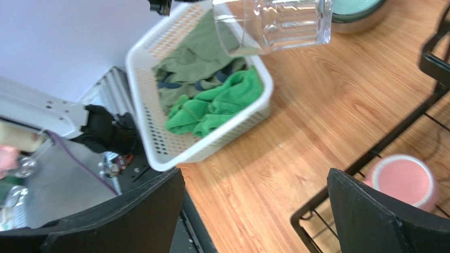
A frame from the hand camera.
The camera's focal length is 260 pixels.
For a loop over y counting up from 0 in top-left-origin pixel coordinates, which is reached first, the cup or the pink ceramic mug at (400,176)?
The cup.
Suppose the cup slid a tiny bit left within the picture. Would its on-screen distance from the pink ceramic mug grow?
Yes.
Suppose the cup leans over sideways onto the pink ceramic mug. Which side of the cup should be propped, right or left, camera's view?
Right.
If the photo were rotated 90 degrees clockwise, which would be further left: the cup or the pink ceramic mug?
The pink ceramic mug.
